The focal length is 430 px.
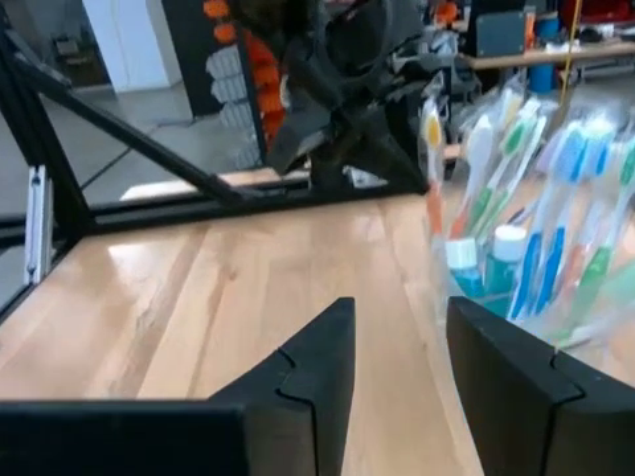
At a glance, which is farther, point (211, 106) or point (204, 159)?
point (211, 106)

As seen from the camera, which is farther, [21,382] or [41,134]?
[41,134]

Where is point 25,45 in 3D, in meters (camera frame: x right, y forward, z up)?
(-0.343, 0.538, 0.228)

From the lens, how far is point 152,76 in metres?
4.66

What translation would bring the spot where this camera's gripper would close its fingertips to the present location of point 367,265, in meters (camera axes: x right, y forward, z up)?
(0.035, 0.359, -0.011)

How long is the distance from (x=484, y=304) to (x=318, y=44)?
22.4 cm

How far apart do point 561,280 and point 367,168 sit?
0.17 meters

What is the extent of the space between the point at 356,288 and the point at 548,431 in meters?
0.38

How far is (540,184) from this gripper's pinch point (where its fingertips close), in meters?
0.17

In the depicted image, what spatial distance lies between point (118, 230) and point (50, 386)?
0.984 feet

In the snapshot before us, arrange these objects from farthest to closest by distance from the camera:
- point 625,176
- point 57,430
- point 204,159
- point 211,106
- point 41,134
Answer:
point 211,106 → point 204,159 → point 41,134 → point 625,176 → point 57,430

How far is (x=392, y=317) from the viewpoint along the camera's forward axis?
0.38 meters

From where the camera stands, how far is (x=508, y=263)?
28.8 centimetres

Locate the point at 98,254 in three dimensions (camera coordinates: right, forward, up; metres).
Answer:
(-0.285, 0.588, -0.022)

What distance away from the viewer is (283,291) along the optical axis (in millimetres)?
446

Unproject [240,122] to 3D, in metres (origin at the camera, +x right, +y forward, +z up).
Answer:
(-0.490, 2.823, 0.751)

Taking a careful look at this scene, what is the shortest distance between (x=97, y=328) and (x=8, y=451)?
452 mm

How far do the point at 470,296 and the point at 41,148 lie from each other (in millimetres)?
563

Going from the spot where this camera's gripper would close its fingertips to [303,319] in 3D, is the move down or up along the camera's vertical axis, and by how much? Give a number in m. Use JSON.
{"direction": "down", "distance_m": 0.057}

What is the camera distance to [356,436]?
0.28 meters

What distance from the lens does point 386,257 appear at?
47.4 cm

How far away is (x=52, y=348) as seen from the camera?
1.398ft

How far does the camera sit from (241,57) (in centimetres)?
252.7

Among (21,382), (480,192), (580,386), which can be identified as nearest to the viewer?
(580,386)

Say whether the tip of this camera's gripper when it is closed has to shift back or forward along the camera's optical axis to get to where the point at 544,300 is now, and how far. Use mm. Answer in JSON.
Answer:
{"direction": "forward", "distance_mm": 132}

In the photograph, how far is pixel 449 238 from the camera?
0.31 metres

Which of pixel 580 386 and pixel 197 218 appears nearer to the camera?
pixel 580 386
